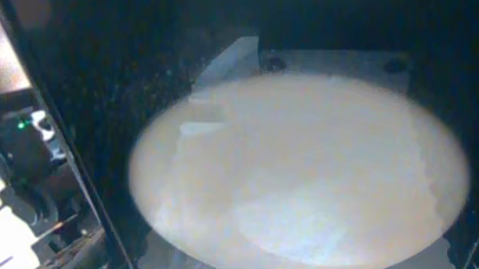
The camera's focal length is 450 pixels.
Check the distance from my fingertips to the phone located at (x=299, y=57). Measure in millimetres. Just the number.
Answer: 50
